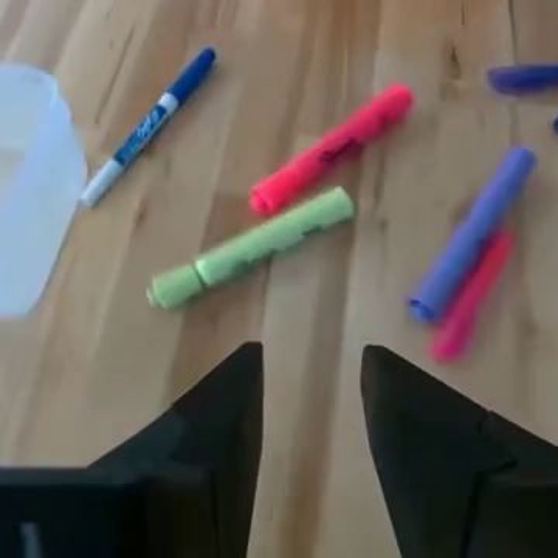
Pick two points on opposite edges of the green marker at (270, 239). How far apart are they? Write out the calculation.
Actual size: about 12.5 cm
Endpoints: (148, 300), (351, 199)
Apparent size = sqrt((351 - 148)^2 + (300 - 199)^2) = 227 px
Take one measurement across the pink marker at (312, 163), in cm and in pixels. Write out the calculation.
Actual size: about 12.3 cm
Endpoints: (252, 208), (409, 93)
Apparent size = sqrt((409 - 252)^2 + (208 - 93)^2) = 195 px
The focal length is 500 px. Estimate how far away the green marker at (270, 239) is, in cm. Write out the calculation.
Depth = focal length * actual size / apparent size = 500 * 12.5 / 227 = 27.5 cm
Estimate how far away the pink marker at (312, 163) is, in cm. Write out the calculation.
Depth = focal length * actual size / apparent size = 500 * 12.3 / 195 = 31.5 cm
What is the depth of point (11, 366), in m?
0.27
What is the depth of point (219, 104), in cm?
33.4
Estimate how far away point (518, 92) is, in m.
0.32
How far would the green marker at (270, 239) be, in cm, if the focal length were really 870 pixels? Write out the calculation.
Depth = focal length * actual size / apparent size = 870 * 12.5 / 227 = 47.9 cm
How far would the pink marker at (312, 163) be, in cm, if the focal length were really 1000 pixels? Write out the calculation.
Depth = focal length * actual size / apparent size = 1000 * 12.3 / 195 = 63.1 cm
